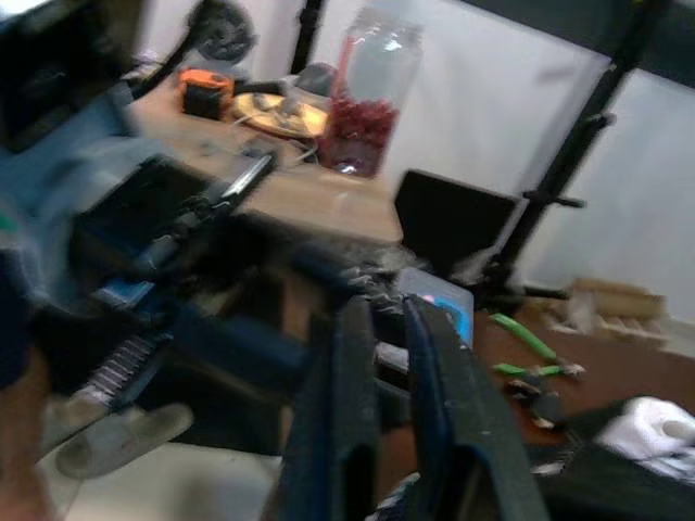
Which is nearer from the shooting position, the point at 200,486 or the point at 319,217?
the point at 319,217

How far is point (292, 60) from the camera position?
1.054 meters

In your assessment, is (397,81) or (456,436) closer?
(456,436)

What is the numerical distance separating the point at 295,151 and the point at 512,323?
1.479 feet

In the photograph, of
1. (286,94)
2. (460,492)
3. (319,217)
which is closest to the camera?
(460,492)

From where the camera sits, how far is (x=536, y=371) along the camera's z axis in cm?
46.6

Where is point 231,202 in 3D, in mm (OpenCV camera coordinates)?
(-43, -19, 163)

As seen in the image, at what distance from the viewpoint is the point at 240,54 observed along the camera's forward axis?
3.136 ft

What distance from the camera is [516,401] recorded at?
428 mm

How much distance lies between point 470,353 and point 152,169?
0.438 ft

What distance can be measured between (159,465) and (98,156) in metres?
0.910

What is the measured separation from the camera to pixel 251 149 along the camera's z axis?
17.9cm

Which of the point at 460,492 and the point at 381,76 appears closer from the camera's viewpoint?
the point at 460,492

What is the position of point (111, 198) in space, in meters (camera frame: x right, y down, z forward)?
(-0.082, -0.019, 0.152)

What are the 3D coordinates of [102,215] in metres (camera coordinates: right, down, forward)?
(-0.083, -0.013, 0.148)

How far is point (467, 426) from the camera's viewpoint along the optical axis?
2.63 inches

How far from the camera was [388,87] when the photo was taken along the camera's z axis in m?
0.654

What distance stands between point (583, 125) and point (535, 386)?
2.948ft

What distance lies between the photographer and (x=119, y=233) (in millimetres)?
142

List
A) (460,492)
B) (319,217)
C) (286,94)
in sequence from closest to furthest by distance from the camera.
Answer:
(460,492)
(319,217)
(286,94)

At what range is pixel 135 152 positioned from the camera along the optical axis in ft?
0.543

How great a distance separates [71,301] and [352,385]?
13.2 cm

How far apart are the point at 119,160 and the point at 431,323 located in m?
0.131
